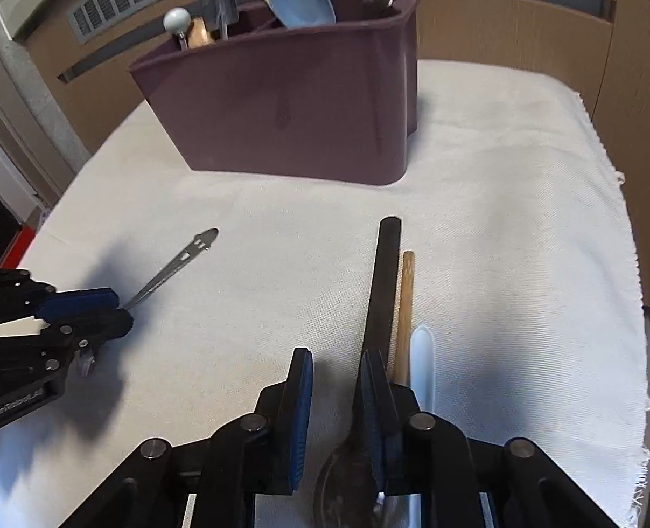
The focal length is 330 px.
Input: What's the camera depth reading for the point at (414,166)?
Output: about 0.203 metres
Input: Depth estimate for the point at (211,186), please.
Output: about 0.235 metres
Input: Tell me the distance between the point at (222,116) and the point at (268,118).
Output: about 0.034 metres
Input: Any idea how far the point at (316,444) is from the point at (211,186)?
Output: about 0.192 metres
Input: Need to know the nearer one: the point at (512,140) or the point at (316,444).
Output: the point at (316,444)
